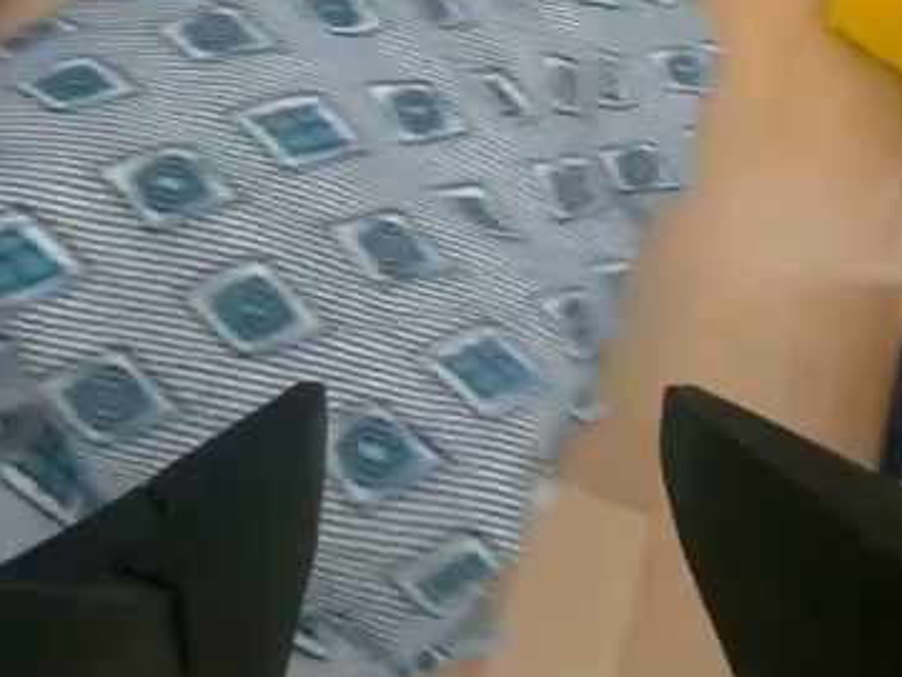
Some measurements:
Q: Lateral offset, tool tip to the patterned cloth located at (306, 169) (inches)? Digits only. Positive means right.
A: -1.5
Q: How far in the gripper's pointing direction does the patterned cloth located at (306, 169) lie beyond the fingertips (inches)? Digits only.
A: 3.0
